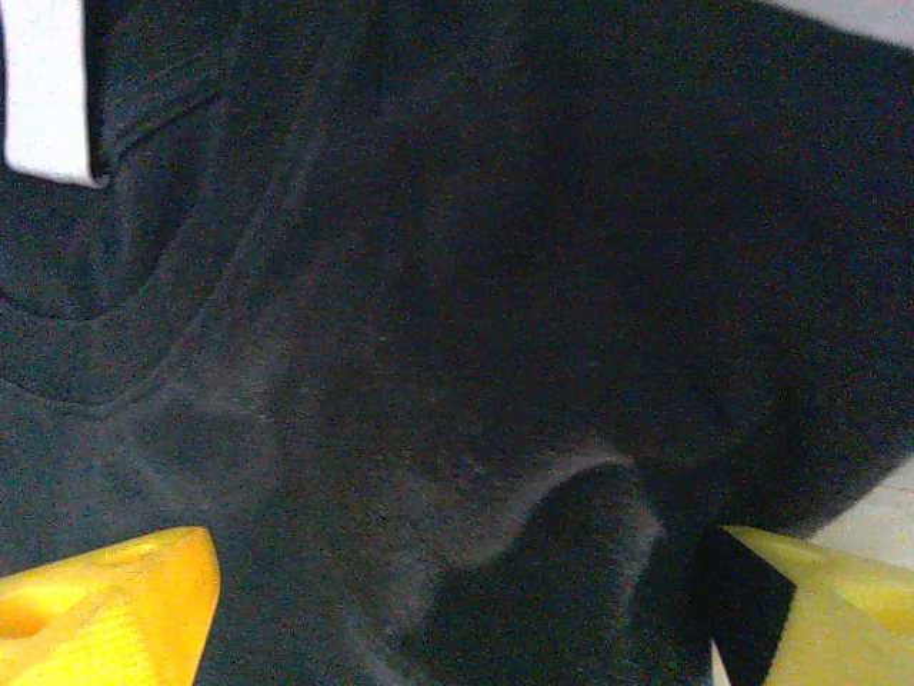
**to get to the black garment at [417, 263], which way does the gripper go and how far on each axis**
Relative to the jaws and in their own frame, the black garment is 0.008m to the left, 0.039m up and 0.035m forward.

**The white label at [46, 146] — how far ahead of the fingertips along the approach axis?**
The approach depth from the fingertips to the white label at [46, 146] is about 0.071m.

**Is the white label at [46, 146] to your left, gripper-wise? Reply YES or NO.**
YES

